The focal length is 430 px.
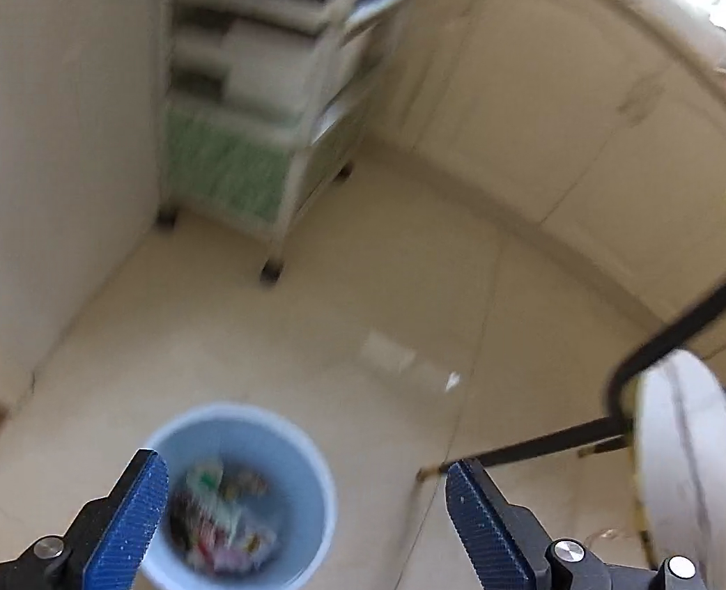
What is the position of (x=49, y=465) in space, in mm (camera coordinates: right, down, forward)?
(-572, 303, 615)

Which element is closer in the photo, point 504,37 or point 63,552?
point 63,552

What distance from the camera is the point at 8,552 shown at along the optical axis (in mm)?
496

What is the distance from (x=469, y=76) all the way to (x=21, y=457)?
1307 millimetres

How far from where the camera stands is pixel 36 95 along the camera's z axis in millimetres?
441

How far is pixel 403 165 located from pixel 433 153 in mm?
103

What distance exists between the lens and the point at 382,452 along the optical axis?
2.706 feet

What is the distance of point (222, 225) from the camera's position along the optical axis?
3.283 feet

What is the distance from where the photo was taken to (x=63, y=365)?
72.2 cm

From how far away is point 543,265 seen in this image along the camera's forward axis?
1247 millimetres

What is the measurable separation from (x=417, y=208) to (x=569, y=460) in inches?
30.10

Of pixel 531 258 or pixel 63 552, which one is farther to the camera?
pixel 531 258

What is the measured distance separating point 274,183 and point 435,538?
760 millimetres

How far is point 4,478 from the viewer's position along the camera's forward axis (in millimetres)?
566

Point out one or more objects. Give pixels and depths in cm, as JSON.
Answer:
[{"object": "white shelf trolley", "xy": [261, 90], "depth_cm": 68.2}, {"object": "round pale-blue plastic bin", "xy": [304, 528], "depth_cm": 54.5}, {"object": "cream tile floor", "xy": [373, 292], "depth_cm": 101.4}]

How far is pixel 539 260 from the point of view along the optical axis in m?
1.254

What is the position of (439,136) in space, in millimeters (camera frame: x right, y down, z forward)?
(218, -442, 1159)

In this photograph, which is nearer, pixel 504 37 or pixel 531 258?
pixel 504 37
